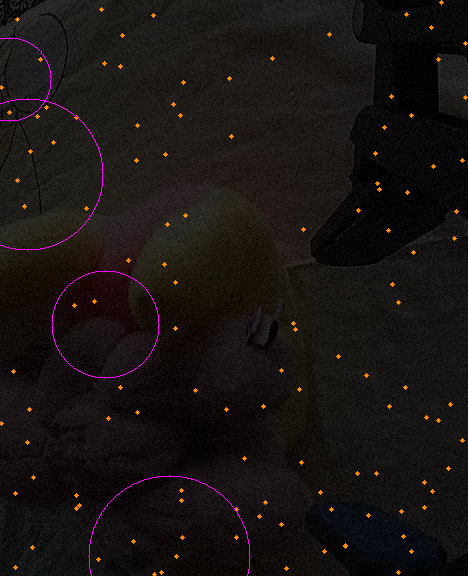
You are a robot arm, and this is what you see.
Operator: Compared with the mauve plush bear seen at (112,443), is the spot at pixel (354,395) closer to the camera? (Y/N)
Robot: N
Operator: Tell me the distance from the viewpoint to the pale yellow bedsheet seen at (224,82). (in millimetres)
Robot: That's 303 mm.
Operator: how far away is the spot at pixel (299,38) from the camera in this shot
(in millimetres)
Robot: Somewhere near 278 mm.
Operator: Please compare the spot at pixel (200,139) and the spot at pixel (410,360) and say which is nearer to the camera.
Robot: It's the spot at pixel (410,360).
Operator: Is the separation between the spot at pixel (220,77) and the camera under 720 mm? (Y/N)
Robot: Y
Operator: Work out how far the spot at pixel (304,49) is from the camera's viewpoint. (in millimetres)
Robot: Somewhere near 277 mm.
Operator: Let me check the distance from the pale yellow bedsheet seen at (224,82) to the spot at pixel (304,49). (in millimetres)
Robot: It comes to 46 mm.
